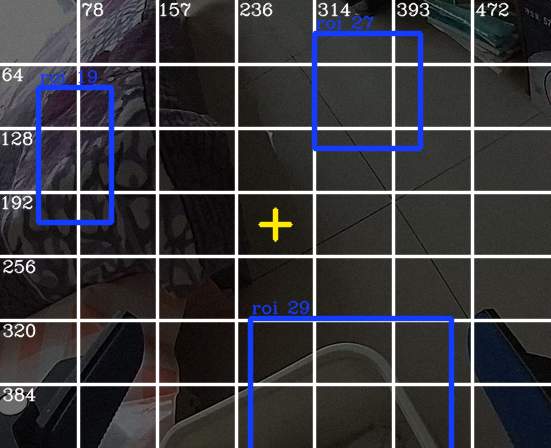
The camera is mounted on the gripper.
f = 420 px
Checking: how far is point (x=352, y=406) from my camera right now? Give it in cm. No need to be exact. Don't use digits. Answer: Thirty-seven centimetres.
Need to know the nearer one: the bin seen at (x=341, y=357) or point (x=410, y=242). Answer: The bin seen at (x=341, y=357).
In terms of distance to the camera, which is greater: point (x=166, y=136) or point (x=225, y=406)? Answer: Point (x=166, y=136).
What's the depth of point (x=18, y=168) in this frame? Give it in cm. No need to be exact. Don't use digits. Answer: Sixty-three centimetres.
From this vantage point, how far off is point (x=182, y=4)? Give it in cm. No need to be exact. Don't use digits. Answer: One hundred eighty-seven centimetres.
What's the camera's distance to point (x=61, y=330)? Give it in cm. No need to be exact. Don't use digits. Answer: Forty-nine centimetres.
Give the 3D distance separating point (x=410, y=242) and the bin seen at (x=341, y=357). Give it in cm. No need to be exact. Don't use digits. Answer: Thirty-six centimetres.
